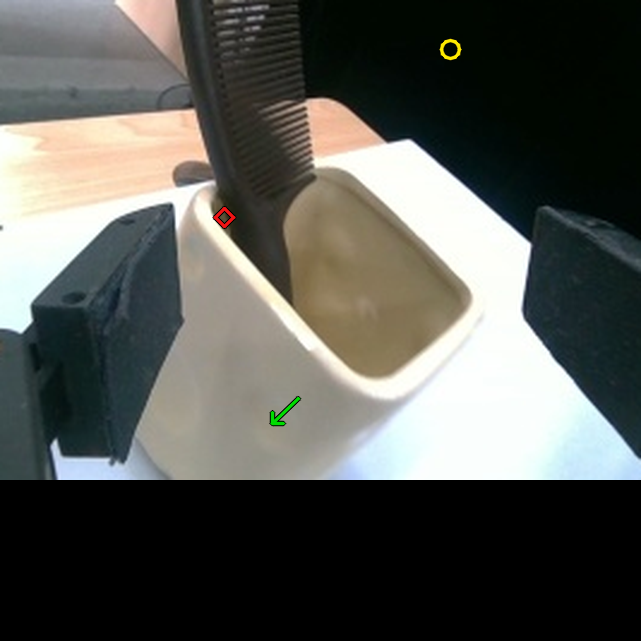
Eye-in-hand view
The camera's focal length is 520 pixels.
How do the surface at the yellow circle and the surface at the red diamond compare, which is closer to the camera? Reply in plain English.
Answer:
The surface at the red diamond is in front.
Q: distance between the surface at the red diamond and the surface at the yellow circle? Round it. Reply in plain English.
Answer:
It comes to 45 inches.
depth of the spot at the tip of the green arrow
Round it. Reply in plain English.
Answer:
Roughly 6 inches.
